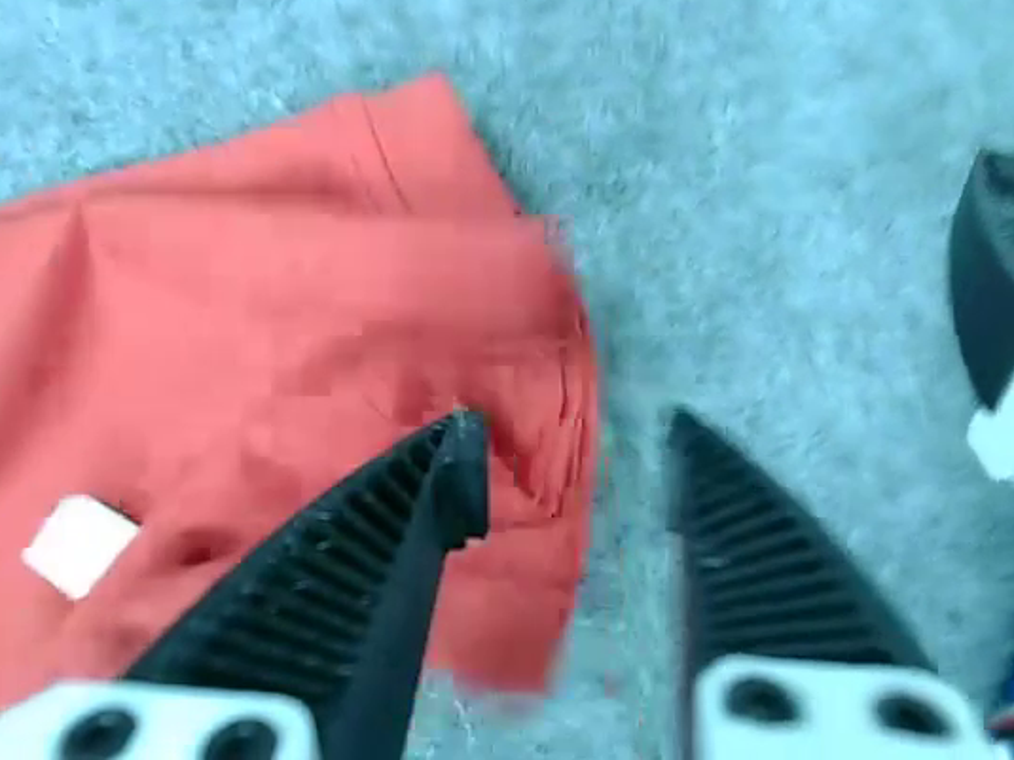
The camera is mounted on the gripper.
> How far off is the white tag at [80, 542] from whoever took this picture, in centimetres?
19.6 centimetres
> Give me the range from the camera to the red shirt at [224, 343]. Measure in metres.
0.207 metres
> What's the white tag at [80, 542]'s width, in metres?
0.018 metres
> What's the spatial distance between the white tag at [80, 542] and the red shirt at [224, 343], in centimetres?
5.4 centimetres
